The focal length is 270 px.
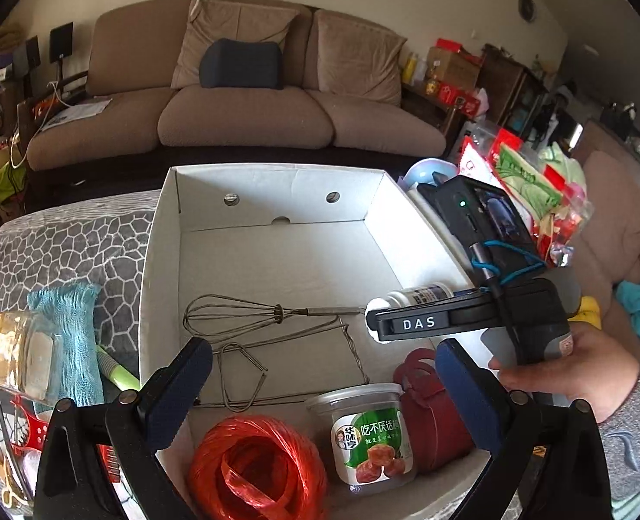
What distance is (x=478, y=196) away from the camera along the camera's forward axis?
0.155m

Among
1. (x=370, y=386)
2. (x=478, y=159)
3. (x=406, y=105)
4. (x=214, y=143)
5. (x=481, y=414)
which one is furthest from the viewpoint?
(x=406, y=105)

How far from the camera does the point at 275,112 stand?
0.836 metres

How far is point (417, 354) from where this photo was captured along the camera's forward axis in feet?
0.829

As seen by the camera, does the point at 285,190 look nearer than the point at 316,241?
Yes

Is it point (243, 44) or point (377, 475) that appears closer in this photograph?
point (377, 475)

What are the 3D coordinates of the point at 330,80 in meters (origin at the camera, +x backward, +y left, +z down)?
(-1.143, -0.049, -0.913)

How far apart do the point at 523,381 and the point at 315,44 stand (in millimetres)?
1525

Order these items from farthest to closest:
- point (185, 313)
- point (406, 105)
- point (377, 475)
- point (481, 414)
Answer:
point (406, 105)
point (185, 313)
point (377, 475)
point (481, 414)

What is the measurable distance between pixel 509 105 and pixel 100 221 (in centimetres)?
246.2

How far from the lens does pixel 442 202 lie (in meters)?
0.158

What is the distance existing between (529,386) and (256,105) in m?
1.016

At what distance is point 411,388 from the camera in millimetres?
218

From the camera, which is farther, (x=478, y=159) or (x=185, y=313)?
(x=478, y=159)

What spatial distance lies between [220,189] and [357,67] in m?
1.266

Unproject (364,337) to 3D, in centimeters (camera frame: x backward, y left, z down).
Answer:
(-29.6, -5.2, 8.9)

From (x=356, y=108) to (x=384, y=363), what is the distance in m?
1.096

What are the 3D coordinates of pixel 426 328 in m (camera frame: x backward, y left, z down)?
(-0.153, -0.066, 0.043)

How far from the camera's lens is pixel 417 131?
3.464 ft

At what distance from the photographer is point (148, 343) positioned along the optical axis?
14.3cm

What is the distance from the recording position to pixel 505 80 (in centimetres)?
136.8

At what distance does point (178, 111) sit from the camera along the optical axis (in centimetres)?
71.4

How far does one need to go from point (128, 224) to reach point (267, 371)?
311mm
